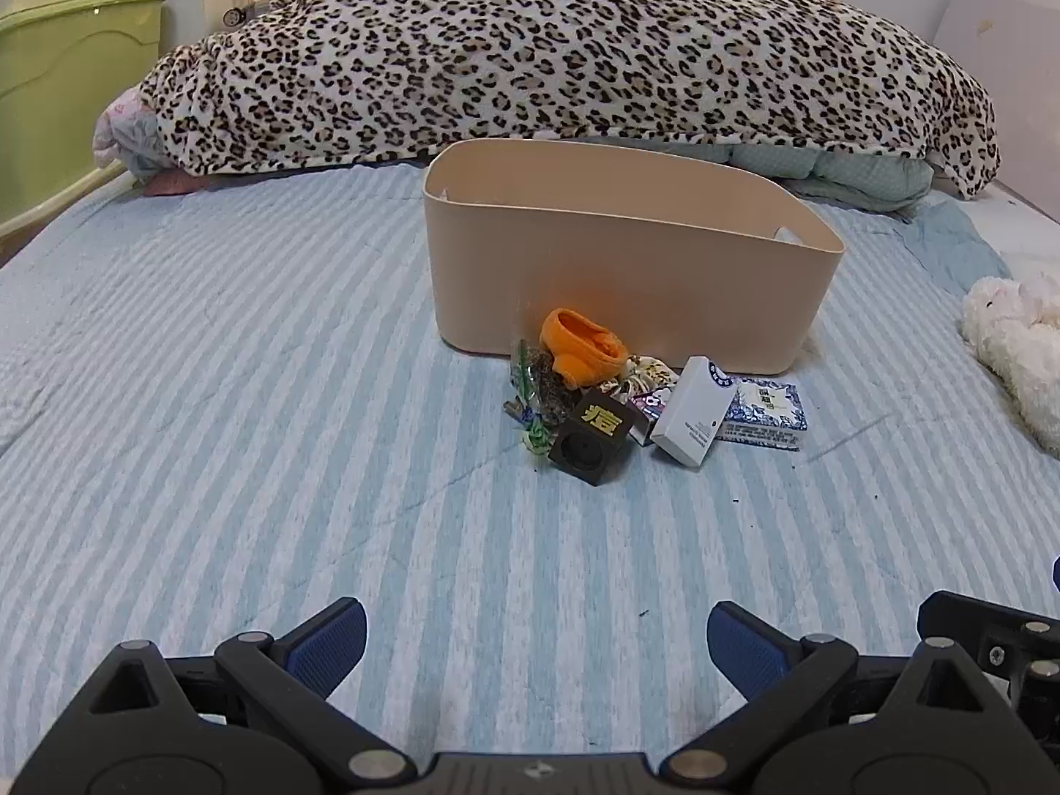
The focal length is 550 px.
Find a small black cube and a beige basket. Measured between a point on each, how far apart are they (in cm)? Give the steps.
Small black cube: pixel (593, 434), depth ~ 28.3 cm
Beige basket: pixel (666, 249), depth ~ 29.9 cm
Offset in the image plane ~ 12.2 cm
Depth offset = 29.9 - 28.3 = 1.6 cm
Straight-line distance = sqrt(offset in the image plane**2 + depth offset**2) = sqrt(12.2**2 + 1.6**2) = 12.3 cm
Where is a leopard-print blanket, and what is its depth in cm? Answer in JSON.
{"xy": [328, 80], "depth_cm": 58.2}
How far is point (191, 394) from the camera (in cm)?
32.9
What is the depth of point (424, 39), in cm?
55.5
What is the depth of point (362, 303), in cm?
40.9
